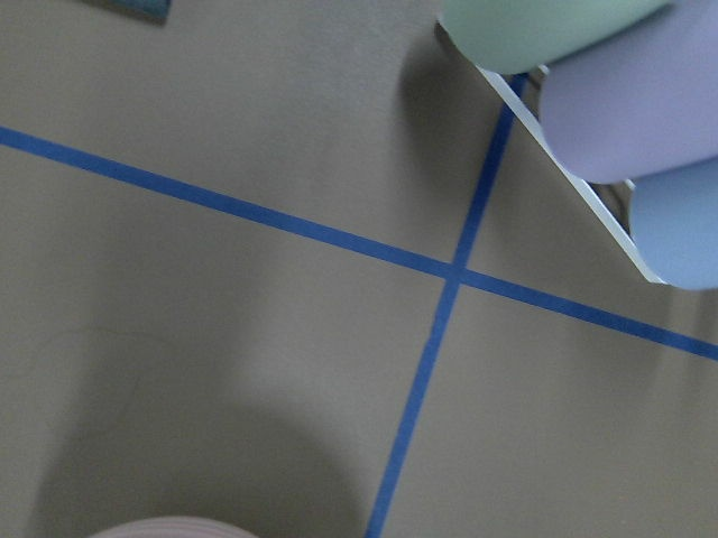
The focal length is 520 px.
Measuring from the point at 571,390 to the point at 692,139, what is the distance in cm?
18.4

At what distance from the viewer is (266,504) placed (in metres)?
0.324

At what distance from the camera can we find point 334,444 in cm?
32.7

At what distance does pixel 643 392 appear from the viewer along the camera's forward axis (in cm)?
34.6

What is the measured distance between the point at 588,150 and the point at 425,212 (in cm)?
10.5

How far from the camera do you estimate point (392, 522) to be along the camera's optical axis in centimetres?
33.3

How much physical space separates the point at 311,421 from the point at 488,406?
11.4 centimetres

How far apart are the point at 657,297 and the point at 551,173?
0.363 ft

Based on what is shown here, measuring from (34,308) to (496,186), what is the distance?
0.290 metres

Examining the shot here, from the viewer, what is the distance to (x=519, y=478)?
0.340m

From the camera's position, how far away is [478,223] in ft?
1.081

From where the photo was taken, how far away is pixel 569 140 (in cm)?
25.4

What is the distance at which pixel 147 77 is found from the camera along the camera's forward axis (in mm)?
305

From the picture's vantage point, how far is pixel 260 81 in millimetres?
312

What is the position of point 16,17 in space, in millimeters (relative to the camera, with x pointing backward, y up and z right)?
(-296, 144, -198)

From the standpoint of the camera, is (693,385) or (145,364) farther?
(693,385)

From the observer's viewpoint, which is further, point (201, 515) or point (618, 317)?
point (618, 317)

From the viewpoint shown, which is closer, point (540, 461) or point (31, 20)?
point (31, 20)

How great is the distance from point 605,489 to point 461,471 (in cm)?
10.0

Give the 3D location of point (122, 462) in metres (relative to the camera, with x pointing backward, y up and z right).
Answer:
(-0.314, -0.118, -0.144)

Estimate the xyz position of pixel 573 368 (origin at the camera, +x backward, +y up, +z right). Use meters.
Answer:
(-0.341, -0.066, 0.140)
